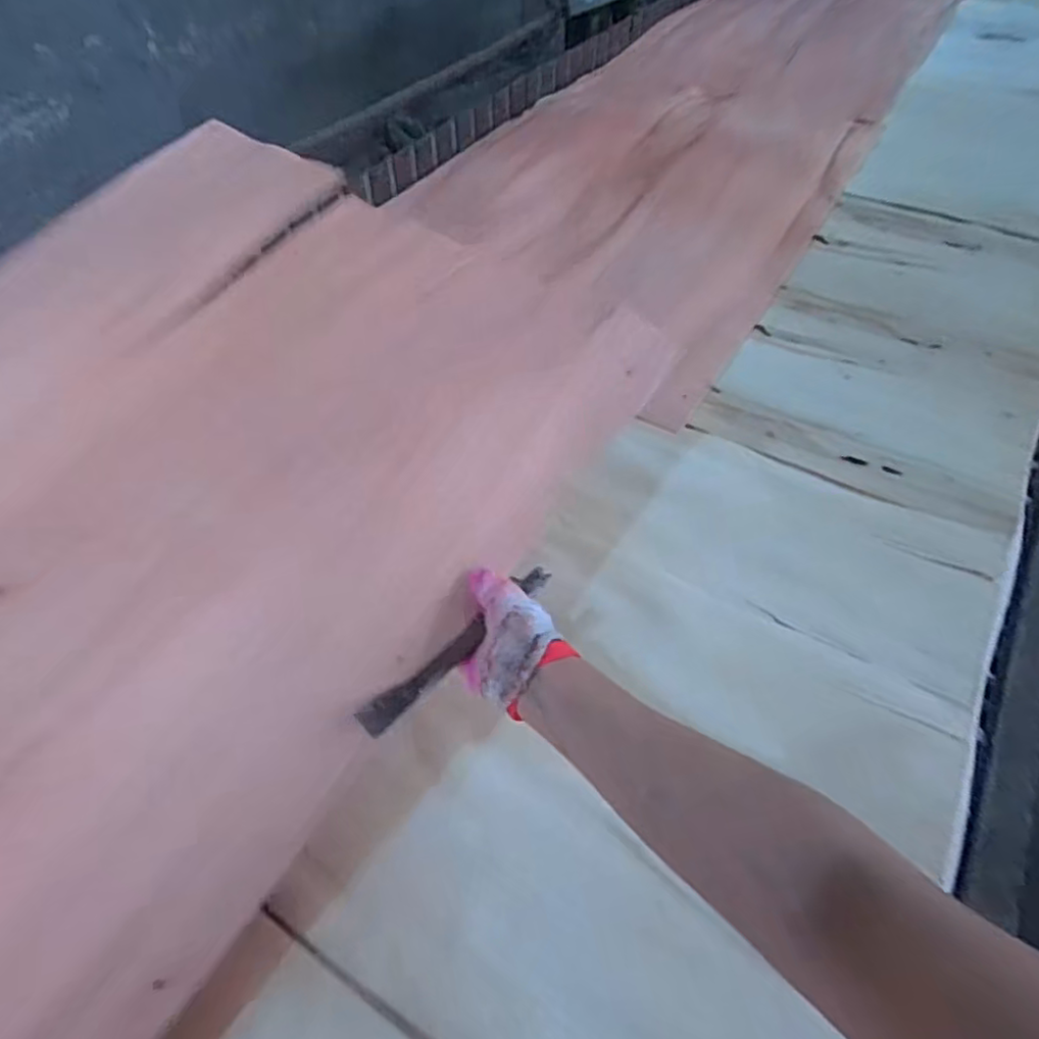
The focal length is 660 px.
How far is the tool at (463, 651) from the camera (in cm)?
58.1
